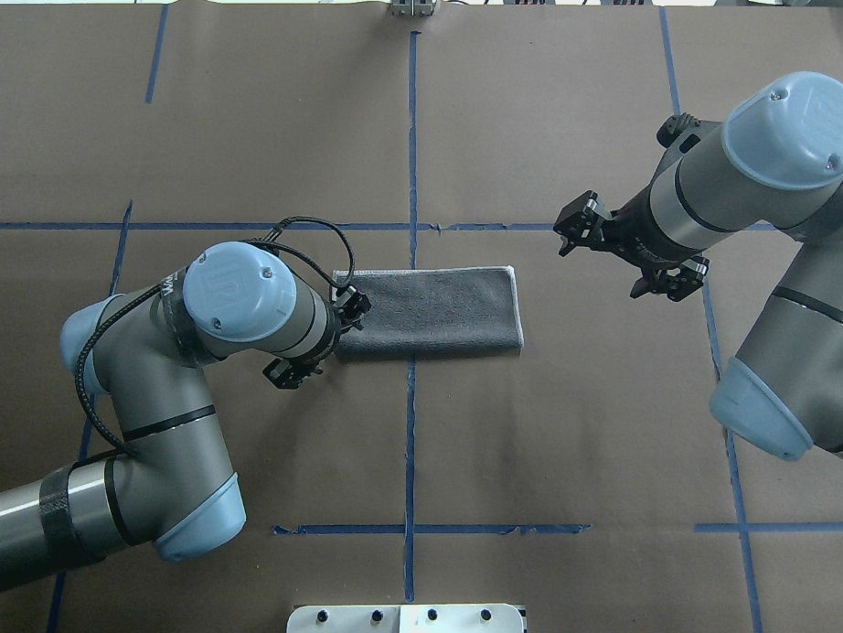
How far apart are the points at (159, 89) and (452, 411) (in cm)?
65.9
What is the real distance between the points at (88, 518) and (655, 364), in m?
0.656
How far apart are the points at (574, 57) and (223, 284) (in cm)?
74.7
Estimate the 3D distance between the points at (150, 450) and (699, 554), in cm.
61.7
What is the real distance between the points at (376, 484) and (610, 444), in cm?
29.3
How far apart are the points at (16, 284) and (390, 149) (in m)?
0.542
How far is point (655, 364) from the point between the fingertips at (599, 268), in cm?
19.8
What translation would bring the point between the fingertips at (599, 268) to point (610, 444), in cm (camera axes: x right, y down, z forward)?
3.6, 21.3, 8.4
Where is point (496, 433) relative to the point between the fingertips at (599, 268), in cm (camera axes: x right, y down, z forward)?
-10.4, 20.0, 8.6
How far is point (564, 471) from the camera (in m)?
0.785
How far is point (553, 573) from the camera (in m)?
0.740
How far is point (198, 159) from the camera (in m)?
0.933
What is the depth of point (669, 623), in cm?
72.4
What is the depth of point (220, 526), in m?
0.515
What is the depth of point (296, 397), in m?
0.813
